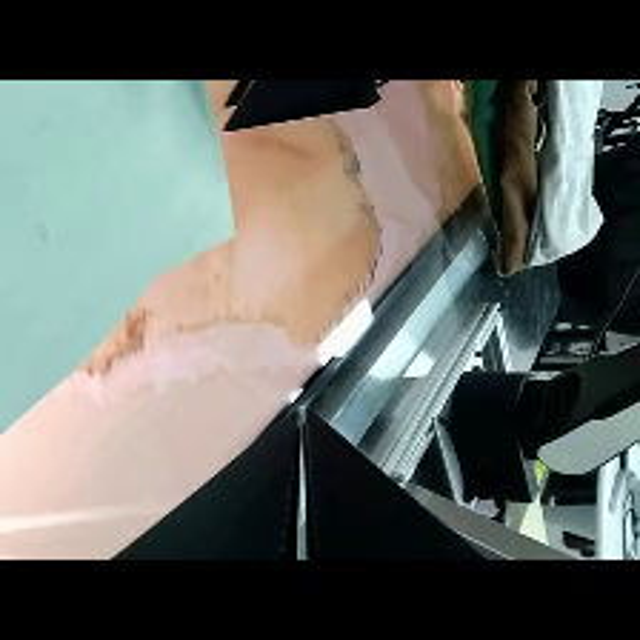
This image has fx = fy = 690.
Q1. What depth does the camera see the point at 467,341 at?
A) 172.7 centimetres
B) 80.6 centimetres
A1. B)

Q2. what's the real distance the point at 38,421 to the point at 467,341
A) 97.4 centimetres
B) 56.1 centimetres
C) 169.0 centimetres
A2. B)

Q3. distance from camera to the point at 567,410?
A) 67.0 centimetres
B) 132.7 centimetres
C) 94.3 centimetres
A3. A)

